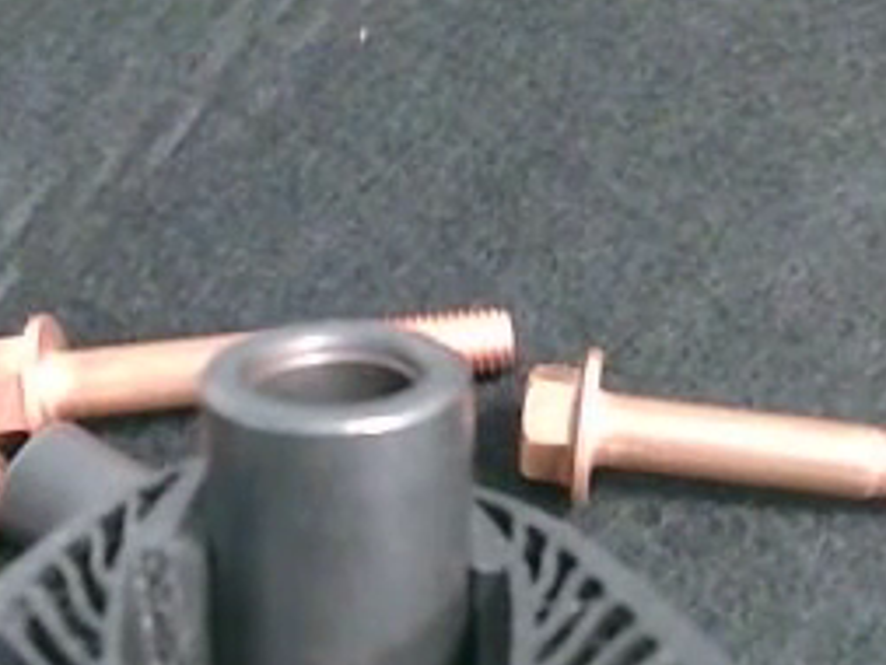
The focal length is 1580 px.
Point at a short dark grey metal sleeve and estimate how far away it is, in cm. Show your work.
Pixel: (337, 425)
Edge pixels: (211, 593), (467, 593)
Size in pixels = 467 - 211 = 256 px
Physical size ~ 1.9 cm
Depth = focal length * physical size / size in pixels = 1580 * 1.9 / 256 = 11.7 cm
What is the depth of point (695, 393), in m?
0.230
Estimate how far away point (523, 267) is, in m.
0.244
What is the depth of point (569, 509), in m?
0.222
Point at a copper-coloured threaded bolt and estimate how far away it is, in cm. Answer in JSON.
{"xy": [579, 432], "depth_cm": 20.8}
